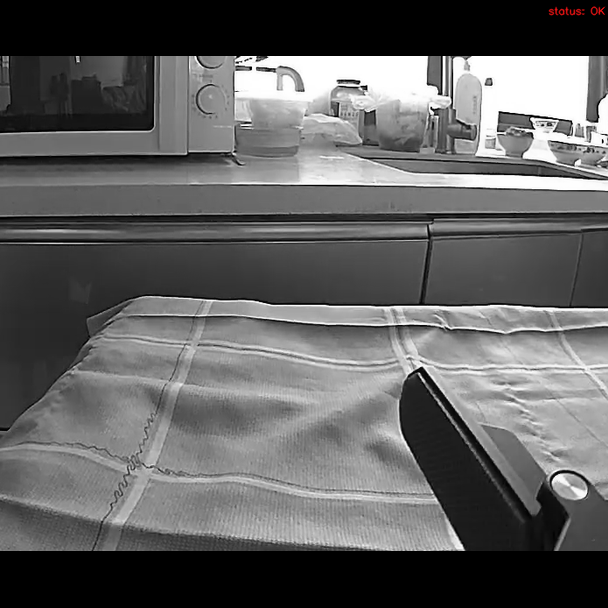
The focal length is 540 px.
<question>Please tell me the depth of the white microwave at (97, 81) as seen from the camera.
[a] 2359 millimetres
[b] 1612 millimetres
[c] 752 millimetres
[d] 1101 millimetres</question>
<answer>[c] 752 millimetres</answer>
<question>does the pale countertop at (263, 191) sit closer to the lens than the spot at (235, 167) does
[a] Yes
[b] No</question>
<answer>[a] Yes</answer>
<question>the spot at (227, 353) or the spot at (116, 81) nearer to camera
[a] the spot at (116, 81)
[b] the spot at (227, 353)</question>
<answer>[b] the spot at (227, 353)</answer>
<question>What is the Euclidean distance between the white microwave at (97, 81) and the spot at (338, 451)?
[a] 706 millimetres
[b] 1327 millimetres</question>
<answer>[a] 706 millimetres</answer>
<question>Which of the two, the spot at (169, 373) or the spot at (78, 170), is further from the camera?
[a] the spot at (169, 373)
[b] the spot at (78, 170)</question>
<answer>[b] the spot at (78, 170)</answer>
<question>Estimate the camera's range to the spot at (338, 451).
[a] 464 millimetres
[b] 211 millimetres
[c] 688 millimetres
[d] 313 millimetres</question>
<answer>[d] 313 millimetres</answer>
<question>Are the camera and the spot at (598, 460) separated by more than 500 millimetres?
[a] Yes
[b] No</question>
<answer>[b] No</answer>
